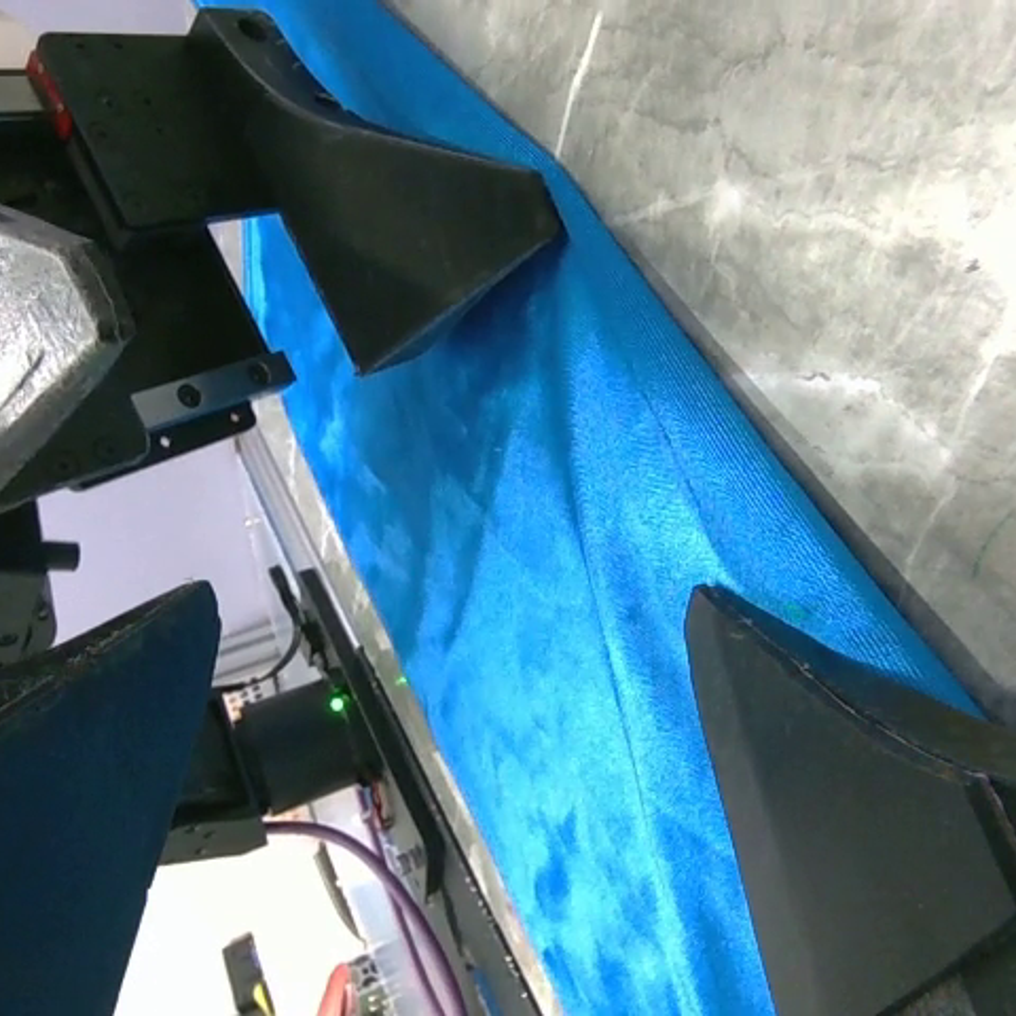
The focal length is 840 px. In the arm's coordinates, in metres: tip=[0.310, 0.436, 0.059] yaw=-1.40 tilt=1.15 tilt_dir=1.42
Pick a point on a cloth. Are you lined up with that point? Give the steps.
Cloth: pixel (534, 485)
Spot straight below the gripper: (641, 549)
Gap right in the picture ≈ -0.042 m
Gap up in the picture ≈ -0.009 m, ignoring height (the point only appears above the landing spot because of the viewpoint)
Picture right, in the arm's axes = (cos(yaw), sin(yaw)) = (cos(-1.40), sin(-1.40)) = (0.170, -0.985)
Picture up, in the arm's axes = (-sin(yaw), cos(yaw)) = (0.985, 0.170)
Move = gap right × picture right + gap up × picture up = -0.042 × (0.170, -0.985) + (-0.009) × (0.985, 0.170) = (-0.016, 0.040) m
Goal = tip + move = (0.310, 0.436) + (-0.016, 0.040) = (0.294, 0.476) m
Distance to move = √((-0.016)² + 0.040²) = 0.043 m
Lined up (within 0.02 m)? 0.043 ≥ 0.02, so no
